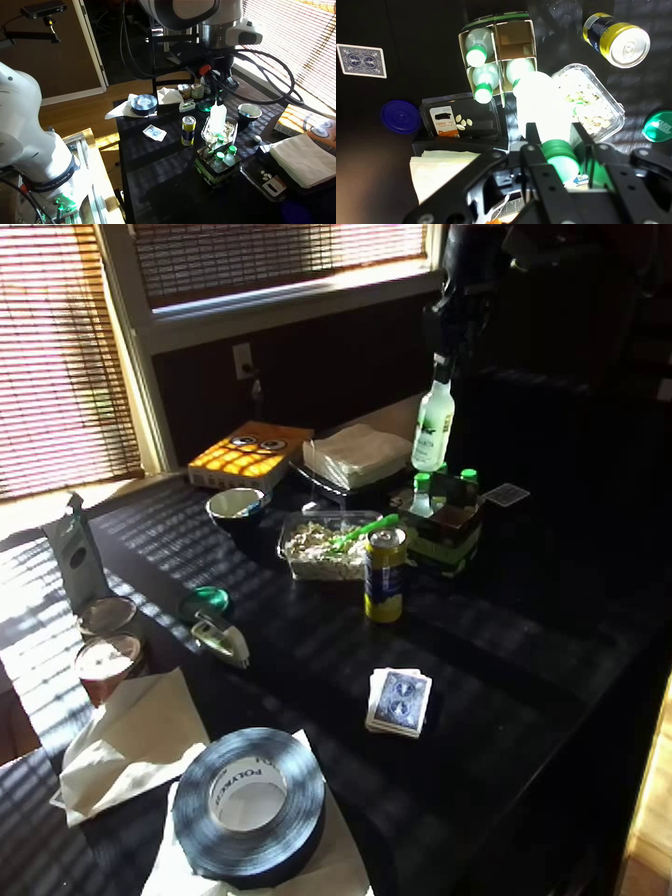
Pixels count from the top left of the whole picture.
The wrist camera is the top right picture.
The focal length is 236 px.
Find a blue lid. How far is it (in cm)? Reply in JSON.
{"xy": [401, 117], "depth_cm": 54.6}
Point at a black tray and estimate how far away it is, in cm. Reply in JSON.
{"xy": [478, 118], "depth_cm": 54.4}
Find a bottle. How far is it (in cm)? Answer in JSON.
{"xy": [541, 105], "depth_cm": 19.5}
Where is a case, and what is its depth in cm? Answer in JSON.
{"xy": [515, 33], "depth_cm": 36.2}
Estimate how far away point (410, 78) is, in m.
0.502
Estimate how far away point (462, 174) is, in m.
0.103
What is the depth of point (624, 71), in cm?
48.7
